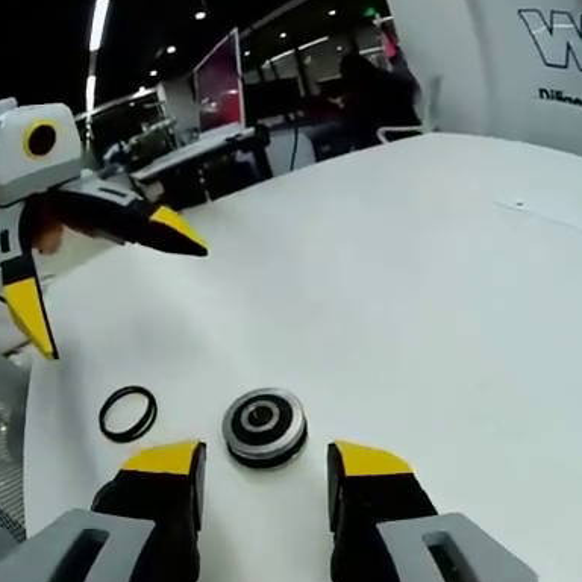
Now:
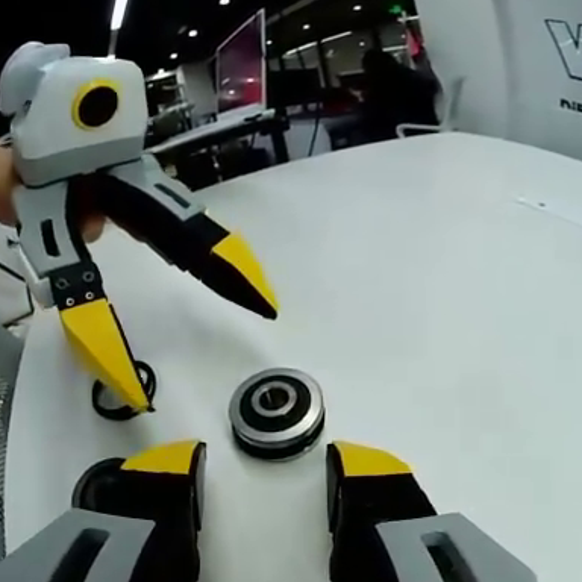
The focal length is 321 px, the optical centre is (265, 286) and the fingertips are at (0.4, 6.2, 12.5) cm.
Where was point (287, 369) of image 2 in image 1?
[271, 388]
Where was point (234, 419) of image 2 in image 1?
[227, 436]
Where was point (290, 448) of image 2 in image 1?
[277, 458]
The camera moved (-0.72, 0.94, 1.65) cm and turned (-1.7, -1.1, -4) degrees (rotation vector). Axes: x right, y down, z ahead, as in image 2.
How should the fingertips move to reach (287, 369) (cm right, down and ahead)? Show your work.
Match in image 1: (271, 388)
Lens distortion: small
With the camera's turn undone = (271, 388) rotated by (1.7, 1.1, 4) degrees = (270, 378)
Disparity in x = 270 - 287 = -17 px
Pixels from centre = 270 - 265 = 5 px
Depth = (focal length · move right - pixels from centre · move ahead) / disparity = (321 · (-0.72) - 5 · 1.65) / (-17) = (-231.12 - 8.25) / (-17) = -239.37 / (-17) = 14.1 cm
Right of the camera = (x - centre x) · depth / focal length = (287 - 265) · 14.1 / 321 = 1.0 cm
Down from the camera = (y - centre y) · depth / focal length = (369 - 286) · 14.1 / 321 = 3.6 cm
From the fingertips = (right, down, depth) - fingertips = (1.0, 3.6, 14.1) - (0.4, 6.2, 12.5) = (0.6, -2.6, 1.6) cm
Would closing now pinch that exact spot? no
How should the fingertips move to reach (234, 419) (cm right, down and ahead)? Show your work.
Match in image 1: (227, 436)
Lens distortion: too large to triangulate
Estimated depth ≈ 13.1 cm
Right of the camera ≈ -1.3 cm
Down from the camera ≈ 5.8 cm
From the fingertips = (right, down, depth) - fingertips = (-1.3, 5.8, 13.1) - (0.4, 6.2, 12.5) = (-1.7, -0.4, 0.6) cm
Would closing now pinch that exact spot? maybe
